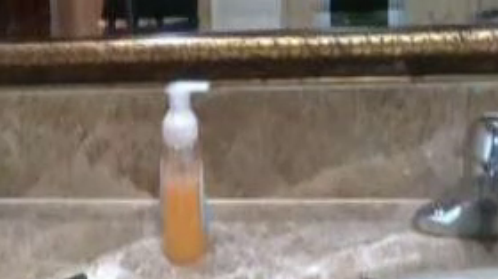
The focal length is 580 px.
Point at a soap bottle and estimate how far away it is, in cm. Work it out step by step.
Location: (182, 166)
Edges: (160, 172), (203, 173)
Apparent size = √((203 - 160)² + (173 - 172)²) = 43 px
True size ≈ 4.9 cm
Distance = focal length × true size / apparent size = 580 × 4.9 / 43 = 66.1 cm
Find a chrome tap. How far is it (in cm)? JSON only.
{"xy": [491, 203], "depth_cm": 63.9}
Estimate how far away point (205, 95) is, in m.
0.76
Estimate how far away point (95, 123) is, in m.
0.78
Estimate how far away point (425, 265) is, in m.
0.65
